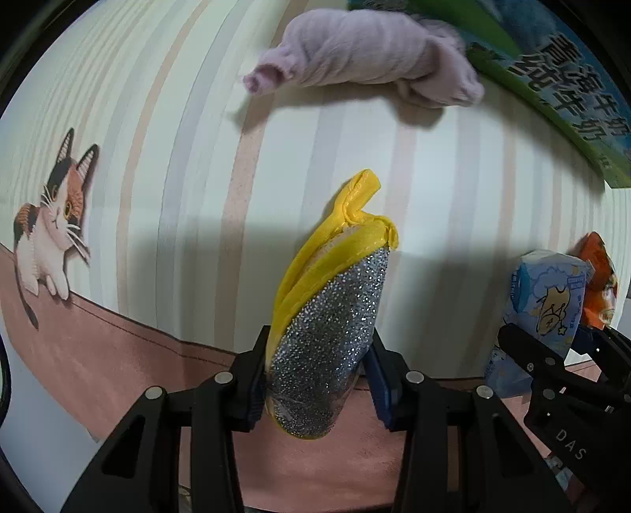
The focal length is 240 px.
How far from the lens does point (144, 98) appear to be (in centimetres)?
15.6

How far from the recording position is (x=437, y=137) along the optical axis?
0.161 meters

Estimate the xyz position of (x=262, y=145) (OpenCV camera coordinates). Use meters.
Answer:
(-0.040, -0.094, 0.166)

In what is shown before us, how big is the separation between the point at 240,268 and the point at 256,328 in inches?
1.99

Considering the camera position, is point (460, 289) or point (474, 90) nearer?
point (474, 90)

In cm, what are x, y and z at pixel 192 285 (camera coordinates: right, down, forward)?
(-10.3, 1.4, 18.6)

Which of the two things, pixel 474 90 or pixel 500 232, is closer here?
pixel 474 90

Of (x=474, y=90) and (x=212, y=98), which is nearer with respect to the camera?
(x=474, y=90)

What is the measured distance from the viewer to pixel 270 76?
4.40 inches

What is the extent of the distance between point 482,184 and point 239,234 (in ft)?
0.689

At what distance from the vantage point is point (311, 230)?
0.177 meters

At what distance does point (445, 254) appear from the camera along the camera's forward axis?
6.98 inches

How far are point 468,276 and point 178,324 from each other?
0.859ft

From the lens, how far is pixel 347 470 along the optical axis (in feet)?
0.725

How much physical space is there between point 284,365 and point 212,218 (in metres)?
0.135

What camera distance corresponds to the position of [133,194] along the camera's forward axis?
0.570 feet

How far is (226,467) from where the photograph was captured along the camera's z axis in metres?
0.040

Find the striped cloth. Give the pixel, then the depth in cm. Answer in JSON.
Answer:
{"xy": [189, 157], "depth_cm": 16.8}

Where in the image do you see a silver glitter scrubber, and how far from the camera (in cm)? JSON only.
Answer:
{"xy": [331, 339], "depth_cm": 8.7}

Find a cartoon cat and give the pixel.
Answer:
(51,220)
